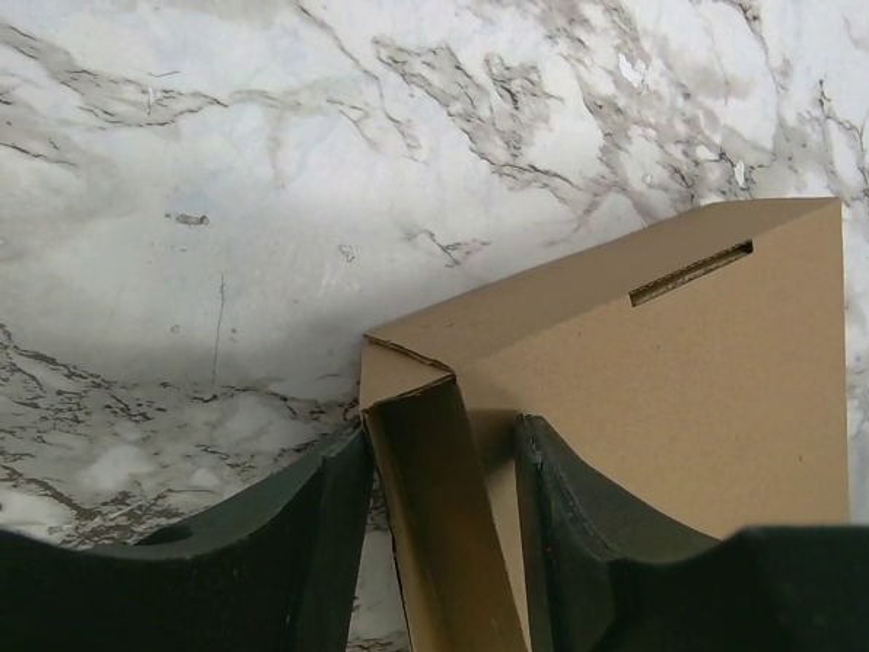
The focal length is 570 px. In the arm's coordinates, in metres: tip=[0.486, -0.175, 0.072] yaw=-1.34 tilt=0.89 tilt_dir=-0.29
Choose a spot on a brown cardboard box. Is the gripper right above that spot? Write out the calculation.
Brown cardboard box: pixel (678, 346)
Spot straight below the gripper: (444, 428)
Offset right in the image ≈ 0.079 m
Offset up in the image ≈ 0.017 m
Image right, in the arm's axes = (cos(yaw), sin(yaw)) = (cos(-1.34), sin(-1.34)) = (0.229, -0.973)
Image up, in the arm's axes = (-sin(yaw), cos(yaw)) = (0.973, 0.229)
Move = offset right × image right + offset up × image up = 0.079 × (0.229, -0.973) + 0.017 × (0.973, 0.229) = (0.035, -0.073) m
New position = tip + move = (0.486, -0.175) + (0.035, -0.073) = (0.521, -0.248) m
Length of the move = √(0.035² + (-0.073)²) = 0.081 m
Lined up (within 0.02 m)? 0.081 ≥ 0.02, so no
